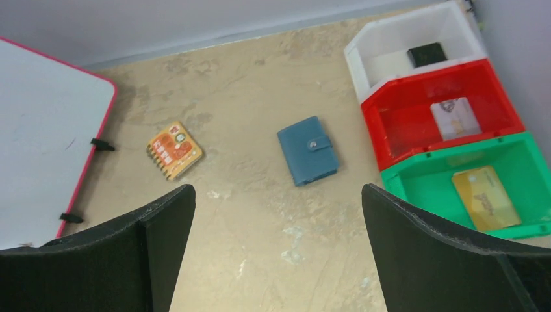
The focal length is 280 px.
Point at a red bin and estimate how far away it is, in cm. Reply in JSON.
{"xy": [404, 131], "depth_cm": 46.5}
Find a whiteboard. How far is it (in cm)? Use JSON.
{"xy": [56, 97], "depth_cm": 54.0}
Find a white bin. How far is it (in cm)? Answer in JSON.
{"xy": [433, 24], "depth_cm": 48.4}
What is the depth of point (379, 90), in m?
0.436
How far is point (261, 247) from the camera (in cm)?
45.2
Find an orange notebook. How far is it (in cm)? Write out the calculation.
Pixel: (175, 152)
Opposite edges: (157, 164), (191, 137)
Span in the image = sqrt((191 - 157)**2 + (164 - 137)**2) = 43 px
True span ~ 8.2 cm
Distance = focal length * true span / span in the image = 280 * 8.2 / 43 = 53.4 cm
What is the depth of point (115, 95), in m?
0.599
